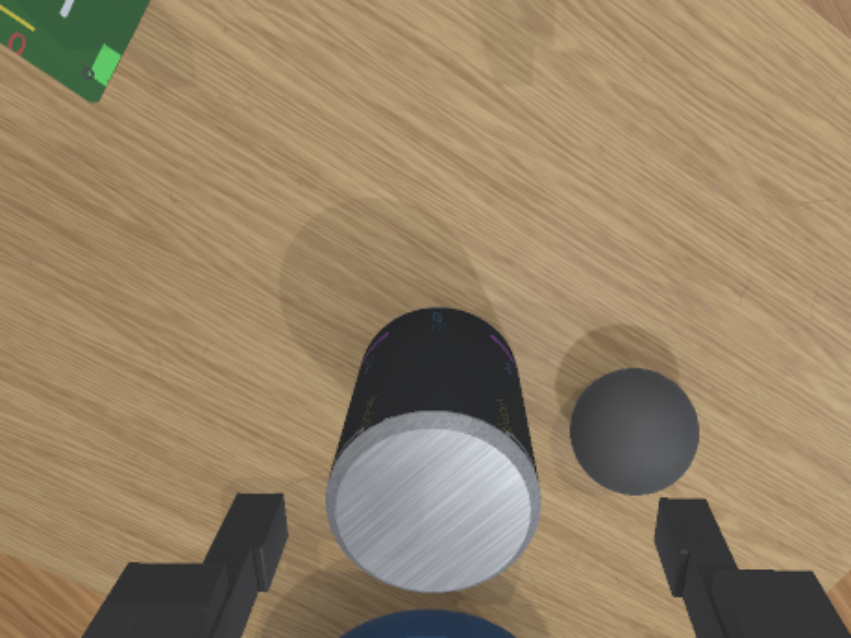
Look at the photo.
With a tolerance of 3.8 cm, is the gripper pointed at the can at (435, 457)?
yes
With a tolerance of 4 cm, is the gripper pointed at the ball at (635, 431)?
no
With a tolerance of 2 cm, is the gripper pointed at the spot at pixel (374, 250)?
no
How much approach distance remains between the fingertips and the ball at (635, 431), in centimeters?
12.2 cm
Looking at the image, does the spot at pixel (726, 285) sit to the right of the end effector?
yes
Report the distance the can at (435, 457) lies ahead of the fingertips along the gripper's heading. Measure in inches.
2.5 in
